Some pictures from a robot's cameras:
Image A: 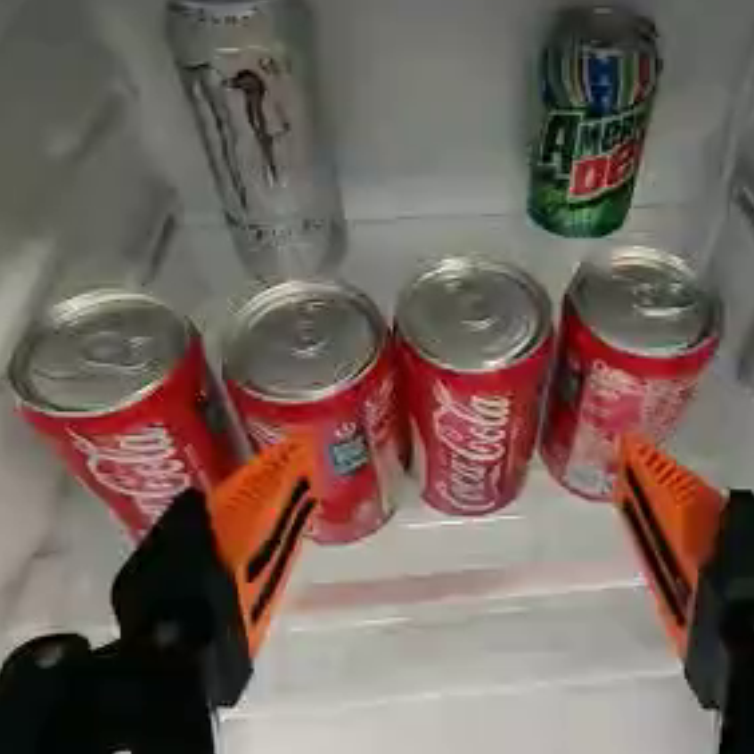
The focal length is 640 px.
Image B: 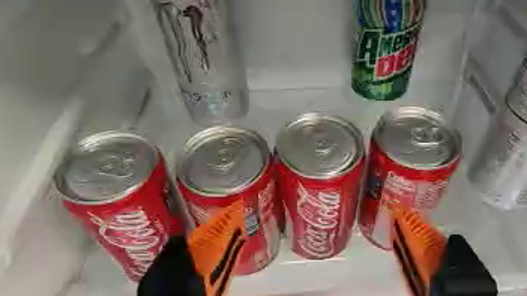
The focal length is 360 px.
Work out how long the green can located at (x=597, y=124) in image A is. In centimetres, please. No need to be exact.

About 13 centimeters

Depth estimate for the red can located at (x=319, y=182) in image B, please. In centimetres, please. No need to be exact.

About 21 centimeters

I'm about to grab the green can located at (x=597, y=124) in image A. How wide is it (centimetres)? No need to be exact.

About 6 centimeters

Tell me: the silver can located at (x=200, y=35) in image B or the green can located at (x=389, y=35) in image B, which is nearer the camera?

The silver can

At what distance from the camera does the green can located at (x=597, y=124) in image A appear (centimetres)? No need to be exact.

About 34 centimeters

